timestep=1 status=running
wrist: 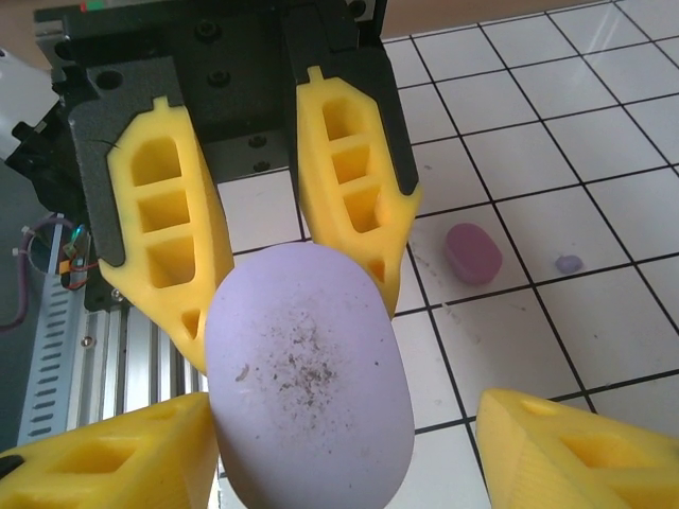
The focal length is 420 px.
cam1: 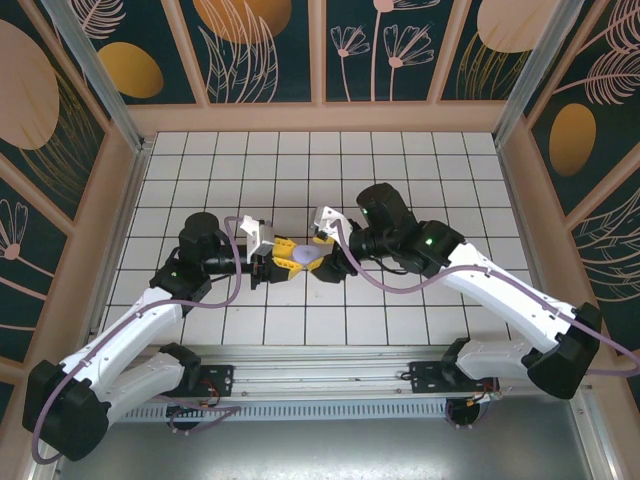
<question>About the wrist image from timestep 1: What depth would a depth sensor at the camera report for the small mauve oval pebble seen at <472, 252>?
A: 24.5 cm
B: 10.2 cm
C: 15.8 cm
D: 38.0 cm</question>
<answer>D</answer>
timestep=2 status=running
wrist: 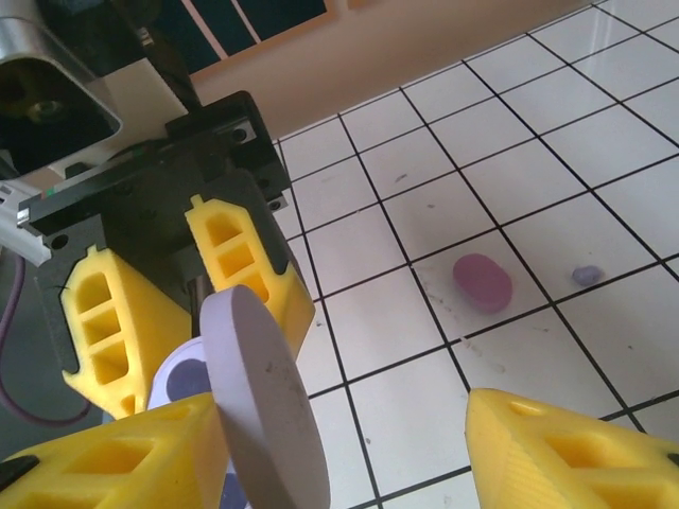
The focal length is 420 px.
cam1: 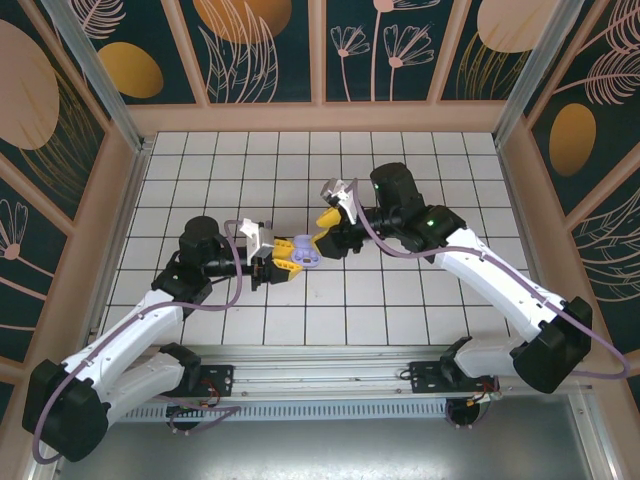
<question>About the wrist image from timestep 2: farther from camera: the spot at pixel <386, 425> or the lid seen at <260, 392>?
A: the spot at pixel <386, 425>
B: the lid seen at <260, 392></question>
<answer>A</answer>
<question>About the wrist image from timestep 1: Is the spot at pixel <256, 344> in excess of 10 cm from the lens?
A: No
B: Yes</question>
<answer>A</answer>
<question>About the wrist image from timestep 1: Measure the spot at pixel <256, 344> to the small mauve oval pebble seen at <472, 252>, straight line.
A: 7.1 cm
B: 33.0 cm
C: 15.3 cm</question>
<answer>B</answer>
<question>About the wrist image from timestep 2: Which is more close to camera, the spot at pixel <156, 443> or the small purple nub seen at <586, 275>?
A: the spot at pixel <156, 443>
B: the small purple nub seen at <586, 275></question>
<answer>A</answer>
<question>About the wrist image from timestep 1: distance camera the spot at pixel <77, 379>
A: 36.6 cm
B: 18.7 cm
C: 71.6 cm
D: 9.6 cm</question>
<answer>A</answer>
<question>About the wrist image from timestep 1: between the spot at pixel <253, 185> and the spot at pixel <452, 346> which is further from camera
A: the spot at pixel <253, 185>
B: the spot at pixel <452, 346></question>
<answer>A</answer>
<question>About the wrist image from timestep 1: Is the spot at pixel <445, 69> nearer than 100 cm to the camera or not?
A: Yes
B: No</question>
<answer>A</answer>
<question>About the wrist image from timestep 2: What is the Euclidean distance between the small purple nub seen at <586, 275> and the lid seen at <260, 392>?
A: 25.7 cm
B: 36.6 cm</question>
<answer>B</answer>
